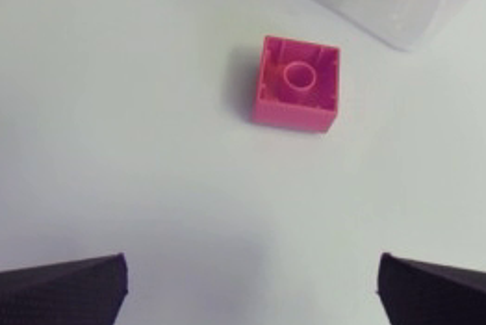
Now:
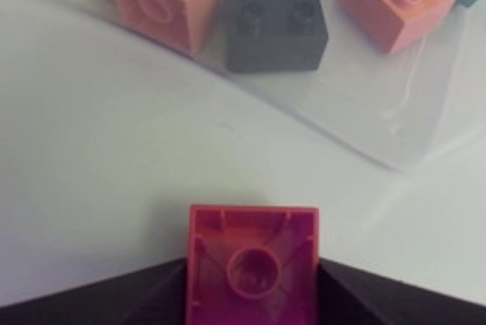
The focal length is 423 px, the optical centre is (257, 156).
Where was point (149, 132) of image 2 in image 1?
[239, 11]
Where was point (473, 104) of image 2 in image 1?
[456, 23]
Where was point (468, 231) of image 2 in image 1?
[448, 96]
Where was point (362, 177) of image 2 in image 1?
[376, 51]
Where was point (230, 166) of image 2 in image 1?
[292, 34]
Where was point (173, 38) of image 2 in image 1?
out of view
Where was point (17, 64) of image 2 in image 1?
out of view
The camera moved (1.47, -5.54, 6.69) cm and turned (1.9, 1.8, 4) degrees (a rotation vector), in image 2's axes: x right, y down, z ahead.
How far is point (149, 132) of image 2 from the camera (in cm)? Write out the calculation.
Match in image 1: (239, 11)
Lens distortion: too large to triangulate
Estimated depth ≈ 13.2 cm
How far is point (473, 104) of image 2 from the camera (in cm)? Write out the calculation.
Match in image 1: (456, 23)
Lens distortion: too large to triangulate
Estimated depth ≈ 15.0 cm
